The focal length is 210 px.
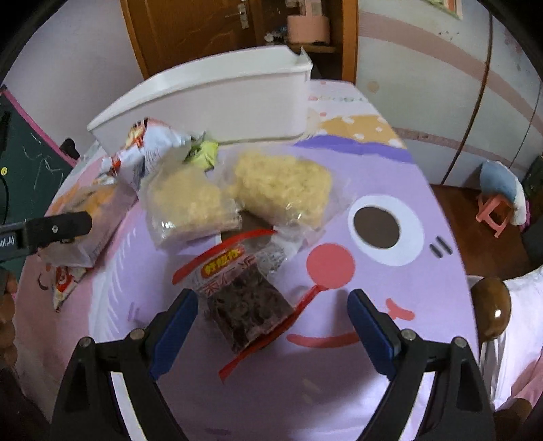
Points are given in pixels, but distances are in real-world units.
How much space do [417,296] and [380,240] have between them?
0.052 meters

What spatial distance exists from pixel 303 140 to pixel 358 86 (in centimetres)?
71.8

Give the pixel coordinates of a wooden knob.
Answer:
[490, 306]

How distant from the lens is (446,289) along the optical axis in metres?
0.111

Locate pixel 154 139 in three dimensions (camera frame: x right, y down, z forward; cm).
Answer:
(-9.8, -7.8, 14.0)

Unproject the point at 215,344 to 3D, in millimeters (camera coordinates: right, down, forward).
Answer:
(-35, 69, 113)

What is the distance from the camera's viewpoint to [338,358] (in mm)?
102

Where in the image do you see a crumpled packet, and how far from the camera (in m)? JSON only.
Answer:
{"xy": [149, 149], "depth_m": 0.139}

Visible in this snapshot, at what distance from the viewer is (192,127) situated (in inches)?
7.93

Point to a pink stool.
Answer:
[494,212]

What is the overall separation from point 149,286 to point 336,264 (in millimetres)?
141

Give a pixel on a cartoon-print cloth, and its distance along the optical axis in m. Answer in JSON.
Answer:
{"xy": [390, 271], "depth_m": 0.127}

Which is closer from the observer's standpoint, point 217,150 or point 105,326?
point 105,326

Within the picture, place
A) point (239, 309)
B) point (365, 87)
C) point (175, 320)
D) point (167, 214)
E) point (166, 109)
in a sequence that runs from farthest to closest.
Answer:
1. point (365, 87)
2. point (166, 109)
3. point (167, 214)
4. point (239, 309)
5. point (175, 320)

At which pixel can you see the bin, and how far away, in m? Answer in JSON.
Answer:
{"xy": [217, 98], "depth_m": 0.170}

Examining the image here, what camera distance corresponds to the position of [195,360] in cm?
10.8

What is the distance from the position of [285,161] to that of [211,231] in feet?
0.251

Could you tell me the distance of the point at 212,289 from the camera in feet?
0.392

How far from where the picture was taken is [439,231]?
0.137m

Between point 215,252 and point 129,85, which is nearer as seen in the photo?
point 215,252

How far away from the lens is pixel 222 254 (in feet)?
0.443

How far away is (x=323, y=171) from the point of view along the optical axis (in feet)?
0.485
